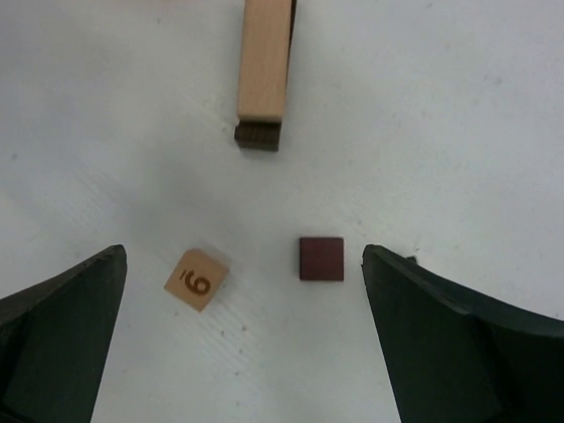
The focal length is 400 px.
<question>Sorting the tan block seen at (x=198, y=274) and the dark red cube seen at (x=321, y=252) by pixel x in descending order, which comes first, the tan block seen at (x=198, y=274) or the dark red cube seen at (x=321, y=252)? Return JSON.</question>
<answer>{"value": "the dark red cube"}</answer>
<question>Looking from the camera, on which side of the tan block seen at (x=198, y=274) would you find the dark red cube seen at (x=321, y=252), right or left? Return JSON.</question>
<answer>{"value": "right"}</answer>
